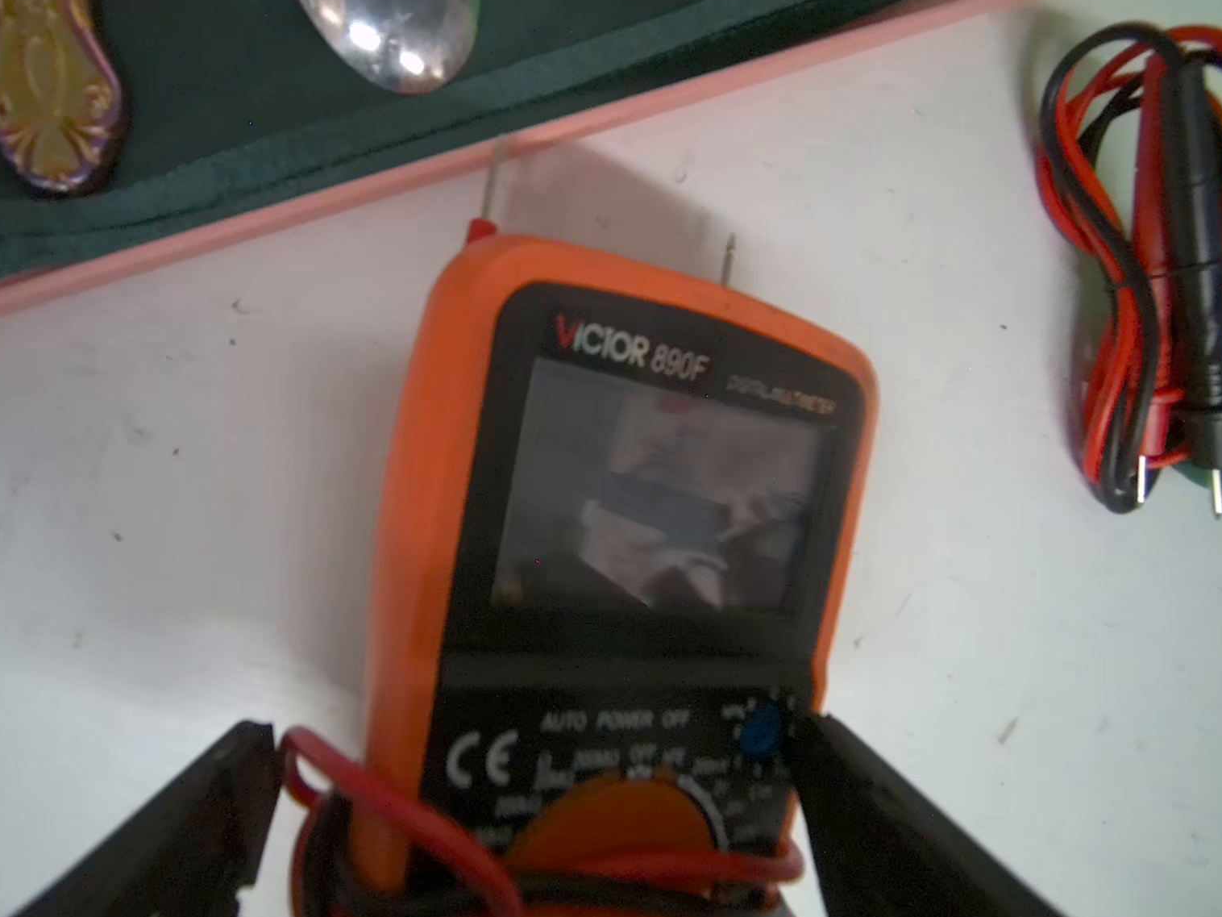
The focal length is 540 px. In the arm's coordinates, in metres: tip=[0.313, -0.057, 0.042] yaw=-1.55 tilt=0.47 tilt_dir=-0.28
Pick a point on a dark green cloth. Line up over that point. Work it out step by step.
Dark green cloth: at (259, 120)
Where the gripper would land: (537, 741)
Offset right in the image ≈ -0.055 m
Offset up in the image ≈ 0.111 m
Image right, in the arm's axes = (cos(yaw), sin(yaw)) = (cos(-1.55), sin(-1.55)) = (0.021, -1.000)
Image up, in the arm's axes = (-sin(yaw), cos(yaw)) = (1.000, 0.021)
Move = offset right × image right + offset up × image up = -0.055 × (0.021, -1.000) + 0.111 × (1.000, 0.021) = (0.110, 0.057) m
Target = tip + move = (0.313, -0.057) + (0.110, 0.057) = (0.423, 0.000) m
Length of the move = √(0.110² + 0.057²) = 0.124 m
Lined up before the move (within 0.02 m)? 0.124 ≥ 0.02, so no
